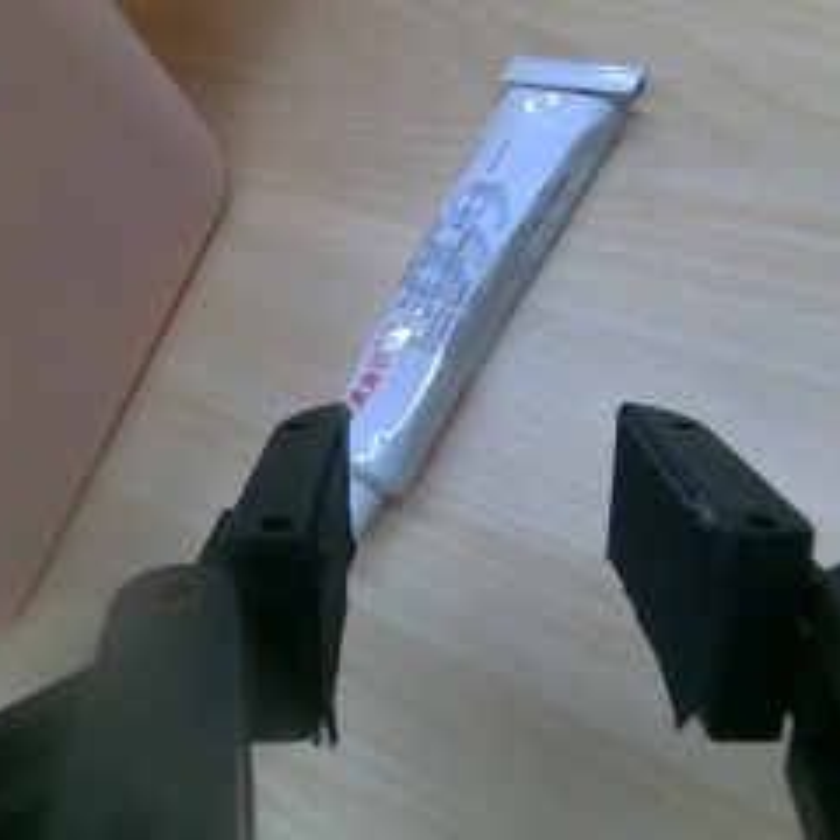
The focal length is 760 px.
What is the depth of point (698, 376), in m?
0.166
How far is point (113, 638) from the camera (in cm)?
6.3
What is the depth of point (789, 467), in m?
0.158
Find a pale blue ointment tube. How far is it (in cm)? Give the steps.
Pixel: (558, 117)
Opposite edges: (416, 255), (514, 310)
Size in pixels = sqrt((514 - 416)^2 + (310 - 255)^2) = 112 px
Physical size: about 2.6 cm
Depth = focal length * physical size / size in pixels = 760 * 2.6 / 112 = 17.6 cm
